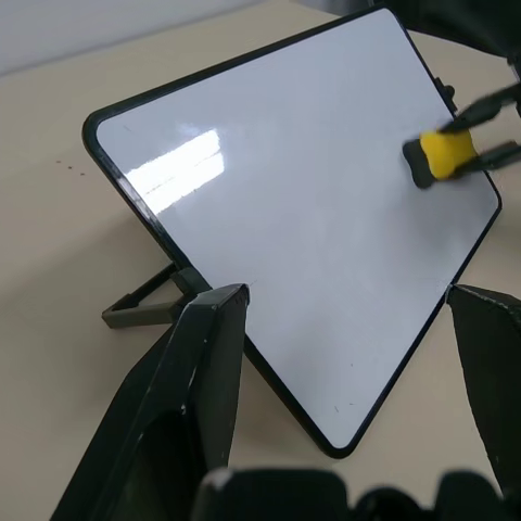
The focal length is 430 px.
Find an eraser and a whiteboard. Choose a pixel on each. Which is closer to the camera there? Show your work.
Eraser: at (444, 155), depth: about 29.9 cm
Whiteboard: at (294, 217), depth: about 22.8 cm
Depths: 22.8 < 29.9
Answer: whiteboard
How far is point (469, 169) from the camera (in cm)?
30.3
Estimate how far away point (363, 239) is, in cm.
25.5
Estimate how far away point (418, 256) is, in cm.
28.1
